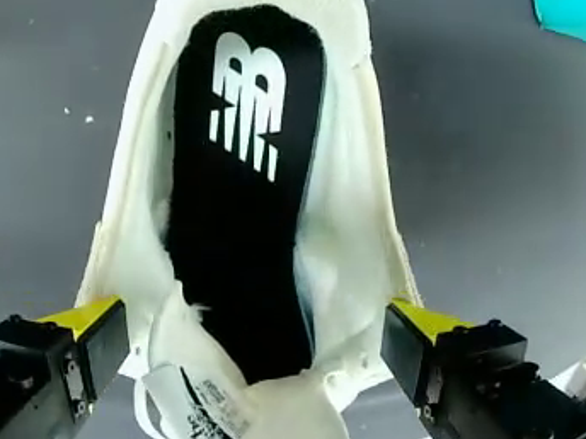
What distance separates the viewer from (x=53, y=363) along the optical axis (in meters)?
0.060

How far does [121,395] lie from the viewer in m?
0.233

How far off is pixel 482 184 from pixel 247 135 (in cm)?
16.7

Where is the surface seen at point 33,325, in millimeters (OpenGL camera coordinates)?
(-62, -28, -69)

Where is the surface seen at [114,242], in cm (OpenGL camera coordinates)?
(-5.5, -0.8, -10.3)

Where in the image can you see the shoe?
[367,188]

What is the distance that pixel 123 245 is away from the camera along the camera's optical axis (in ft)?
0.346

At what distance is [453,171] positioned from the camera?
0.212 metres

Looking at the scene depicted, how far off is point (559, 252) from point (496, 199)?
120 millimetres

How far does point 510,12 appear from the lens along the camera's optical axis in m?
0.181

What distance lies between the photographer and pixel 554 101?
0.211 m

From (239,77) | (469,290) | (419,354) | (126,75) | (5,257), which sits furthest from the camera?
(469,290)

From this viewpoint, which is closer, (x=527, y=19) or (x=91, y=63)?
(x=91, y=63)

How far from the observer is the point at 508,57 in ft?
0.630

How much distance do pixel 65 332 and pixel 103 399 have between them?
220mm

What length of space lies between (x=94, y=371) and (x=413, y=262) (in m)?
0.199

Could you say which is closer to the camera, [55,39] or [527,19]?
[55,39]

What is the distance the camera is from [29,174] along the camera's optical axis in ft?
0.542
